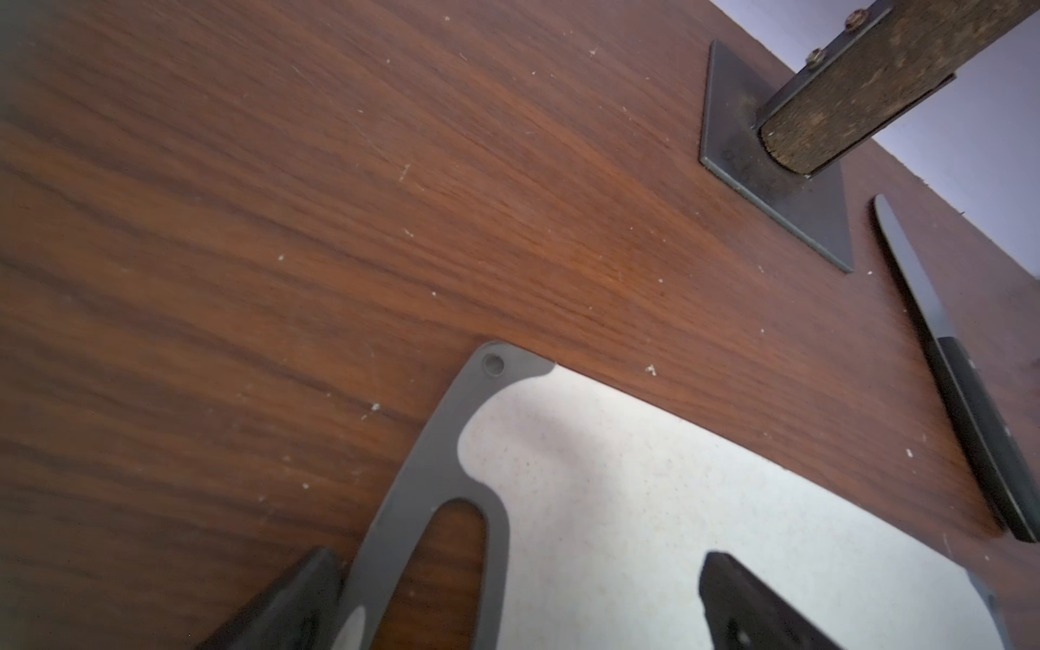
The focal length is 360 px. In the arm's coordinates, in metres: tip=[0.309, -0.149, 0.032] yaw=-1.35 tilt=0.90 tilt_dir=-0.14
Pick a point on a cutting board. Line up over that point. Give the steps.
Cutting board: at (608, 491)
Spot straight below the gripper: (499, 546)
Gap right in the picture ≈ 0.040 m
Gap up in the picture ≈ 0.015 m
Picture right, in the arm's axes = (cos(yaw), sin(yaw)) = (cos(-1.35), sin(-1.35)) = (0.219, -0.976)
Picture up, in the arm's axes = (-sin(yaw), cos(yaw)) = (0.976, 0.219)
Move = gap right × picture right + gap up × picture up = 0.040 × (0.219, -0.976) + 0.015 × (0.976, 0.219) = (0.023, -0.036) m
Goal = tip + move = (0.309, -0.149) + (0.023, -0.036) = (0.332, -0.185) m
Length of the move = √(0.023² + (-0.036)²) = 0.043 m
Lined up before the move (within 0.02 m)? 0.043 ≥ 0.02, so no
